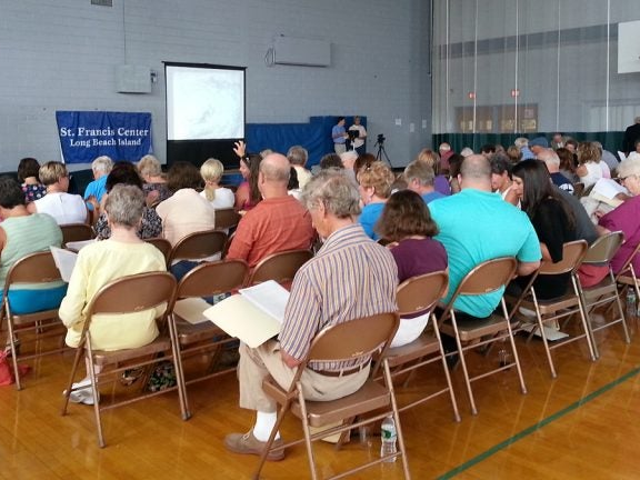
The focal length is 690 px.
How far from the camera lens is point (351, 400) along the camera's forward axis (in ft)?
9.23

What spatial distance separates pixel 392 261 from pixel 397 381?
1.54 m

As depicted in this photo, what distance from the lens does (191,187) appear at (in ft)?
18.7

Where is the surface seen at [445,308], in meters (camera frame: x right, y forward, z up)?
(0.68, 3.75, -0.37)

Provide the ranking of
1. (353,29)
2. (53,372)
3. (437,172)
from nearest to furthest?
(53,372)
(437,172)
(353,29)

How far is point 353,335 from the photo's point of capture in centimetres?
262

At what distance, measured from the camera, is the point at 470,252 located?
3.71 meters

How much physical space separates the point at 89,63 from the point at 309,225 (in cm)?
895

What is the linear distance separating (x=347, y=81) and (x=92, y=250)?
13006 mm

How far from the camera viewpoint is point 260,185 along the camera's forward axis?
4.15 metres

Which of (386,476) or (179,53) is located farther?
(179,53)

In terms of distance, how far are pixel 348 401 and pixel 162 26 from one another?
11156 mm

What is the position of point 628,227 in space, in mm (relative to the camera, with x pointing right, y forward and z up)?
(2187, 4926, 91)

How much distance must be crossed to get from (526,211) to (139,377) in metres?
2.58

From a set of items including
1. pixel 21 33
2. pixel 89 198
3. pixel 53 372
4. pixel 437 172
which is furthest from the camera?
pixel 21 33

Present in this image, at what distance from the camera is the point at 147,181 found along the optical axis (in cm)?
604

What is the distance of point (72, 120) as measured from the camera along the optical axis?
11.5m

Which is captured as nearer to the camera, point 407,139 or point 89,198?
point 89,198

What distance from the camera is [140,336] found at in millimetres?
3441

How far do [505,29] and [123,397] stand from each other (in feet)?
46.6

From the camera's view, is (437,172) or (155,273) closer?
(155,273)

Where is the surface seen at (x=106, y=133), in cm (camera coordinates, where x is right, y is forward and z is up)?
(-367, 1193, 182)

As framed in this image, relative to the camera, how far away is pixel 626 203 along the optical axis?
4.97 meters
